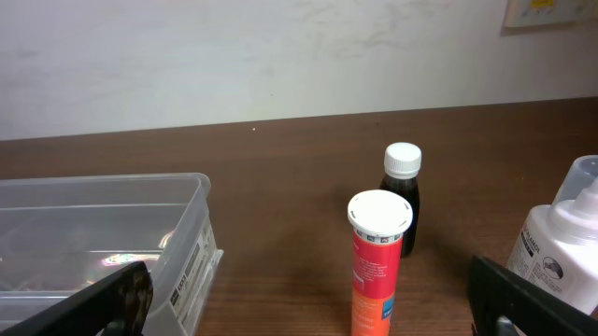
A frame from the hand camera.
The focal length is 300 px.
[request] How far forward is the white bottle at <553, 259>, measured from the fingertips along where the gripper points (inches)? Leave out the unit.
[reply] 3.0
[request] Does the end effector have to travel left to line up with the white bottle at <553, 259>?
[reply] no
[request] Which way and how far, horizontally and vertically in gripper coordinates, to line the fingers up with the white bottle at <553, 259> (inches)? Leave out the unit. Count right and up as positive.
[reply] 6.3, -2.4
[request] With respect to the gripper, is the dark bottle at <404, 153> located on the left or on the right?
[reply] right
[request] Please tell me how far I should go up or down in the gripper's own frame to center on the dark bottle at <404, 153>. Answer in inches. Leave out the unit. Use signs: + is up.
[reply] -1.0
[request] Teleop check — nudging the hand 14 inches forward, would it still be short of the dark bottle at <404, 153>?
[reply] no
